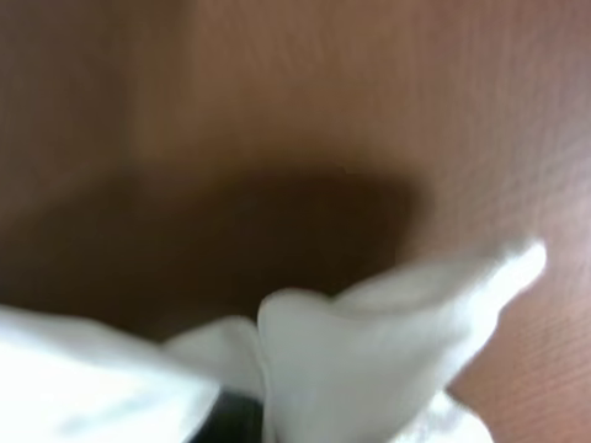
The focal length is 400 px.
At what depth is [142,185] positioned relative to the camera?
0.373 ft

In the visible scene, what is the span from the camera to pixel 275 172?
10.5cm

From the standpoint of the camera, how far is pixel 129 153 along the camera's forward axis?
4.41 inches

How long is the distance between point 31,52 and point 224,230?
7.6 cm

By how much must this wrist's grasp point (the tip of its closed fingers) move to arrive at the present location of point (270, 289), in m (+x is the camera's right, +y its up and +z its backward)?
(-0.002, 0.015, -0.020)

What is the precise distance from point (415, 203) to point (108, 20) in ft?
0.306

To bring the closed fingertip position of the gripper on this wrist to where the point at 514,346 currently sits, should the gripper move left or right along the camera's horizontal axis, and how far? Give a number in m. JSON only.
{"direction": "right", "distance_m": 0.062}

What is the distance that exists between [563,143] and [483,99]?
0.020 metres

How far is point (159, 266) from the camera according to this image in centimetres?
12.0

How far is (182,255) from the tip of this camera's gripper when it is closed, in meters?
0.043

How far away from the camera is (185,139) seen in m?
0.108

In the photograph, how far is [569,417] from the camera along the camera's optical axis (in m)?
0.107

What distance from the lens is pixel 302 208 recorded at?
0.106 metres

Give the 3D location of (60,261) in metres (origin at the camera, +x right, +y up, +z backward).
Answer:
(-0.078, -0.013, -0.127)

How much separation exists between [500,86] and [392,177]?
3.0cm

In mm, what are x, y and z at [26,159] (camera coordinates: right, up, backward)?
(-84, 19, -120)

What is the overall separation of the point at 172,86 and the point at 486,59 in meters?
0.076

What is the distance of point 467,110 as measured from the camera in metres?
0.093

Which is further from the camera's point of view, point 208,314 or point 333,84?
point 208,314

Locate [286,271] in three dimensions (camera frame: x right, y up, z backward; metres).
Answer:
(-0.003, -0.014, -0.112)

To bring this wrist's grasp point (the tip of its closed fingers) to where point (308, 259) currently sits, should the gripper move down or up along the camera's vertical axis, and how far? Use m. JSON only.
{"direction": "up", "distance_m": 0.024}

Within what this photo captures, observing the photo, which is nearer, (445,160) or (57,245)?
(445,160)

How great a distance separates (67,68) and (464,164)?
109 mm

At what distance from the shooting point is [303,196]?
0.345ft

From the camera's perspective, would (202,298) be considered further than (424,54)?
Yes
